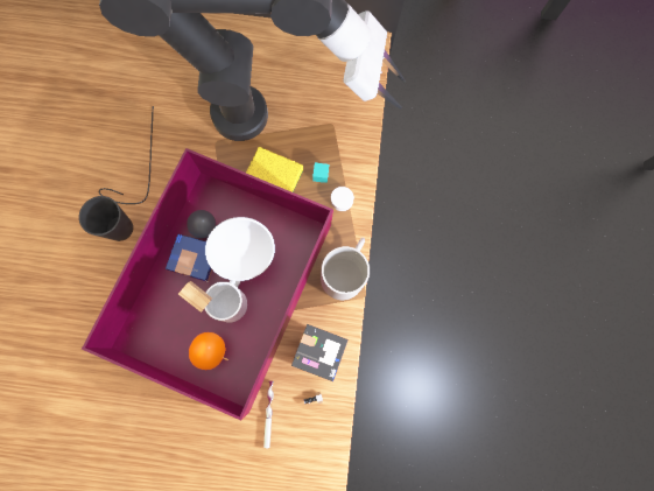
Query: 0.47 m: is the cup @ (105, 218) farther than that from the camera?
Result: yes
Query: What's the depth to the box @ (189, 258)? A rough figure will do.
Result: around 0.98 m
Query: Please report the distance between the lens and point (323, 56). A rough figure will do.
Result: around 1.11 m
